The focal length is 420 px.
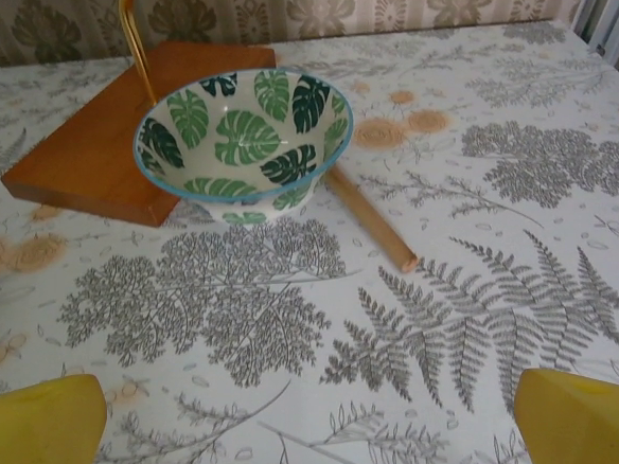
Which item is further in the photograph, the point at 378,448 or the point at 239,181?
the point at 239,181

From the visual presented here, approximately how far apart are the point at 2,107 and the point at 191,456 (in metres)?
0.37

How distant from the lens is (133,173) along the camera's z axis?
0.27 m

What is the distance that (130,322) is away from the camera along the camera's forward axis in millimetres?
212

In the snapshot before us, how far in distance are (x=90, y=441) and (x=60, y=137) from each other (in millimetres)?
277

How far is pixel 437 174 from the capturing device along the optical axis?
27.4 centimetres

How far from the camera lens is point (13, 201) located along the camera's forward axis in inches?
11.09

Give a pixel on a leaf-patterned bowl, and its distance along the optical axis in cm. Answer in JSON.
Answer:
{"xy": [244, 141], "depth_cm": 27.7}

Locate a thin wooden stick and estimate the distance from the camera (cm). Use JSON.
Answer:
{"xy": [371, 220], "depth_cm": 23.7}

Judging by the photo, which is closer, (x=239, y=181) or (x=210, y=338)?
(x=210, y=338)

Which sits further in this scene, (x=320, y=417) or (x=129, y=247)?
(x=129, y=247)

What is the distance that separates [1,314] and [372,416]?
7.96 inches

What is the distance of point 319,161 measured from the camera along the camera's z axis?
25.7 cm

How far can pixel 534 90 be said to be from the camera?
13.23 inches

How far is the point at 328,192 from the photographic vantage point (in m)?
0.27

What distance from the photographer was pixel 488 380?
182 millimetres

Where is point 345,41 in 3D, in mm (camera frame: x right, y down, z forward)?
(36, -191, 416)

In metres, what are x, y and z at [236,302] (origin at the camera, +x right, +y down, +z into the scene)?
(-0.038, 0.037, 0.217)

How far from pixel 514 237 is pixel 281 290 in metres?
0.14
